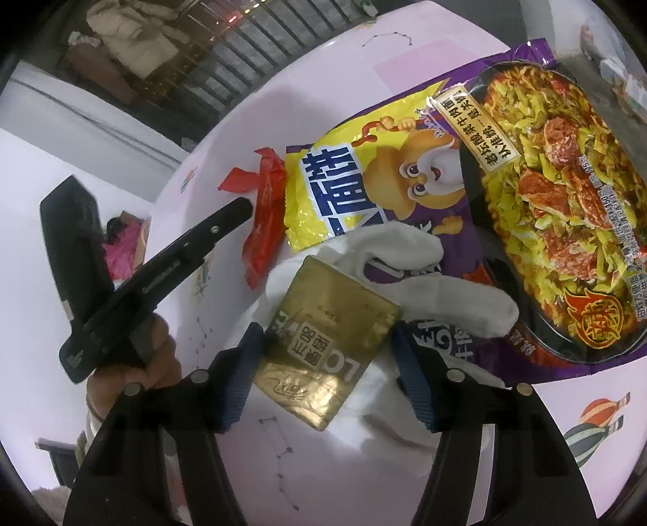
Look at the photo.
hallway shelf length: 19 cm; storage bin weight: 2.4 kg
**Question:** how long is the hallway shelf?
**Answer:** the hallway shelf is 19 cm long.

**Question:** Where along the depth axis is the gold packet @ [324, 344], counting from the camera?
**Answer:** approximately 107mm

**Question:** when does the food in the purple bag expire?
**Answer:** can't tell from the photo

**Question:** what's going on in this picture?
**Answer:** a gripper is closing around a shiny gold packet held by a white-gloved hand over a round pale table, with a colourful food bag and a red wrapper nearby and another hand holding a black device on the left.

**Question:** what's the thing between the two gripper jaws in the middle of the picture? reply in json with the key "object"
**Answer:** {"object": "gold packet"}

